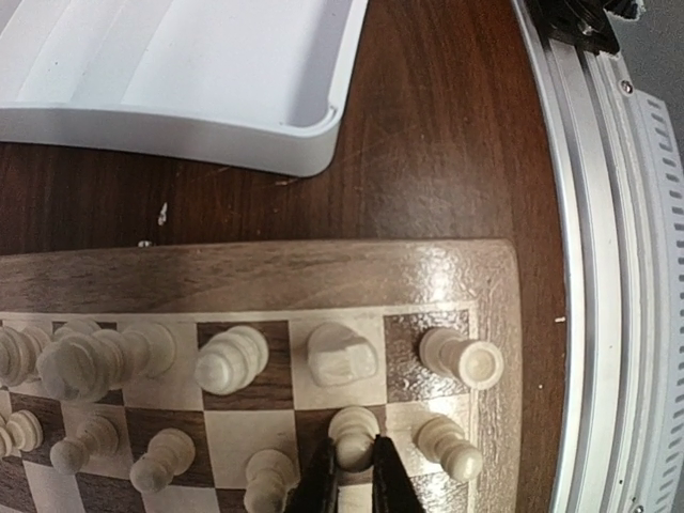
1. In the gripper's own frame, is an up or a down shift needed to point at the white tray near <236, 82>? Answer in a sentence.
In the gripper's frame, the vertical direction toward the white tray near <236, 82> is up.
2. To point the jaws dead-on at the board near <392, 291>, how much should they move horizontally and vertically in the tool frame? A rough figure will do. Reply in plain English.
1 cm to the right and 3 cm up, then it's aligned.
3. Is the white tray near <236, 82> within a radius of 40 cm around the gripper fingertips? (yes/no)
Yes
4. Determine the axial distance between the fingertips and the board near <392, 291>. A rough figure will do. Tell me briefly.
Still 4 cm.
